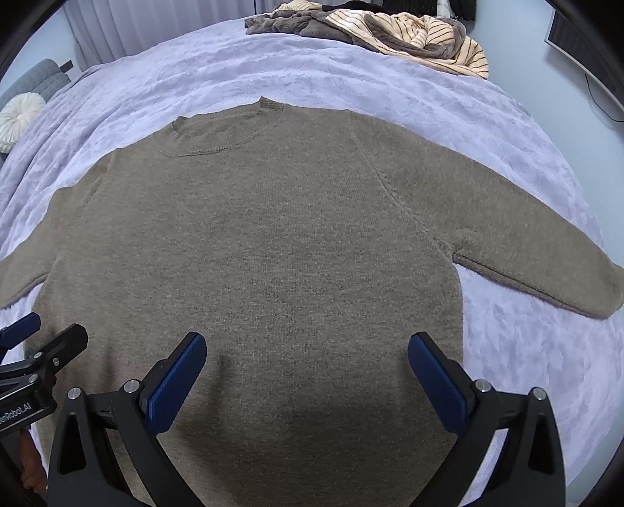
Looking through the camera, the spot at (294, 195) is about 186 mm away.
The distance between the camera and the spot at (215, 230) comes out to 174 mm.
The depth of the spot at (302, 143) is 214 mm.
